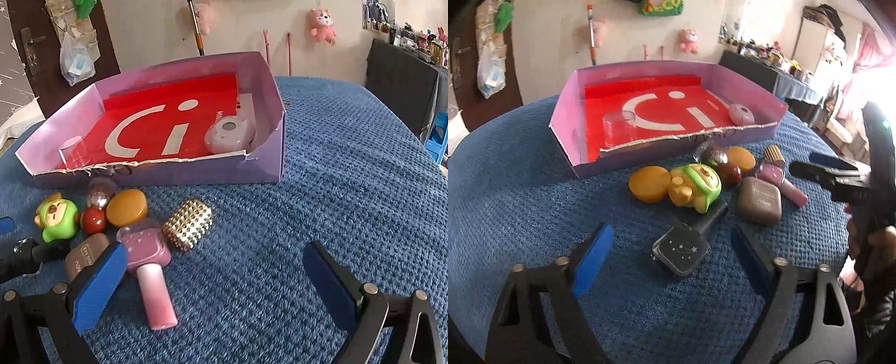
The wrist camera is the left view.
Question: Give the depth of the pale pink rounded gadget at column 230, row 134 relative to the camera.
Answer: 195 millimetres

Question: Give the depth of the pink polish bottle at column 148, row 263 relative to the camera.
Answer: 123 millimetres

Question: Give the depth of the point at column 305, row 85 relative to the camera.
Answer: 337 millimetres

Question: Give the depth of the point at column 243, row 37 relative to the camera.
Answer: 1088 millimetres

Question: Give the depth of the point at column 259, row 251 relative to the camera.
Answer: 137 millimetres

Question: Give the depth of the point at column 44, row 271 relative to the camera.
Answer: 130 millimetres

